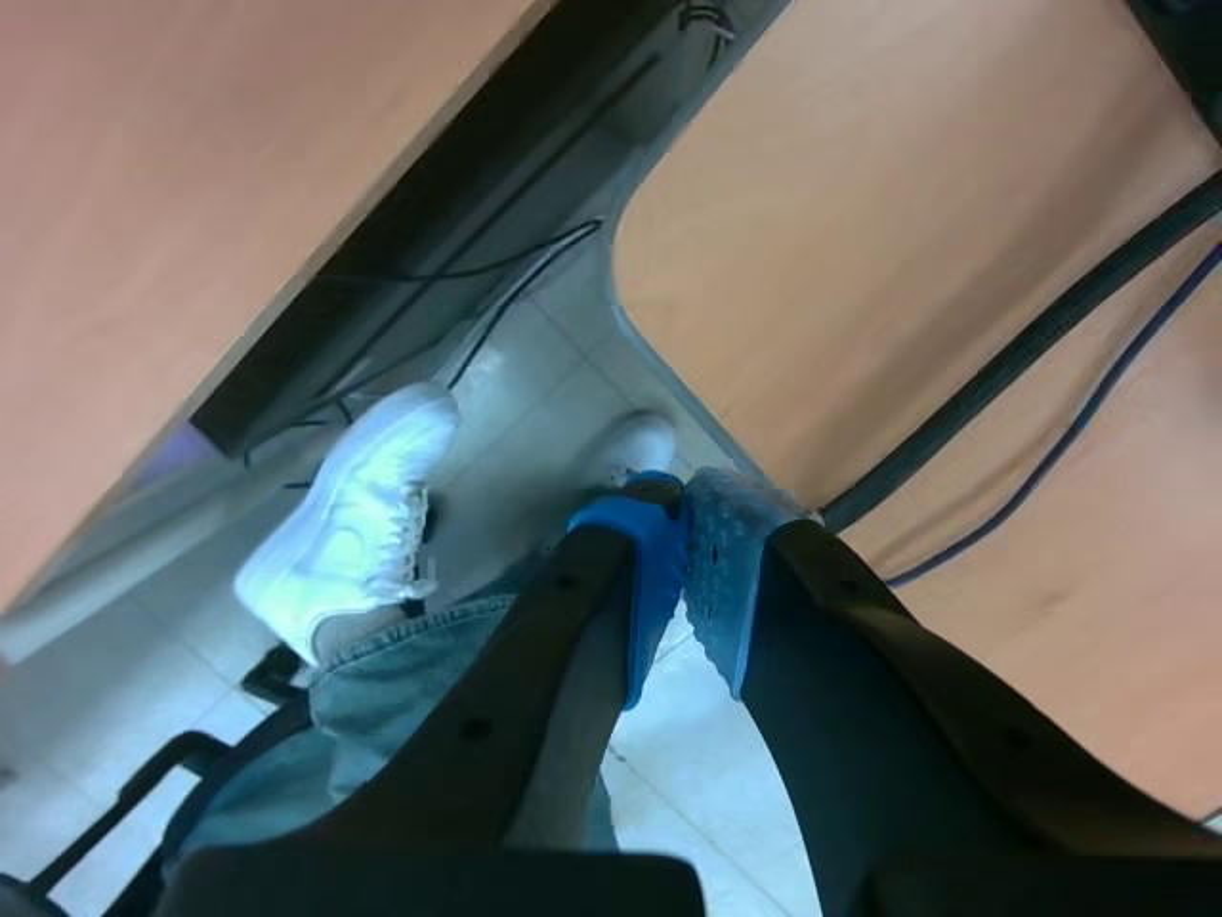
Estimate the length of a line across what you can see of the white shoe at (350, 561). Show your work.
True size ≈ 24.6 cm
Edges: (289, 642), (460, 417)
Size in the image = √((460 - 289)² + (642 - 417)²) = 283 px
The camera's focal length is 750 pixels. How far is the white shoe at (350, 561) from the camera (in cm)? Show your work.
Depth = focal length · true size / size in the image = 750 · 24.6 / 283 = 65.2 cm
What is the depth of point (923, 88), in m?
0.314
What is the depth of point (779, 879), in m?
1.320
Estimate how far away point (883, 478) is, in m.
0.347
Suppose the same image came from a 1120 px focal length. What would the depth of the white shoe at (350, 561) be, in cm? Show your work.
Depth = focal length · true size / size in the image = 1120 · 24.6 / 283 = 97.4 cm
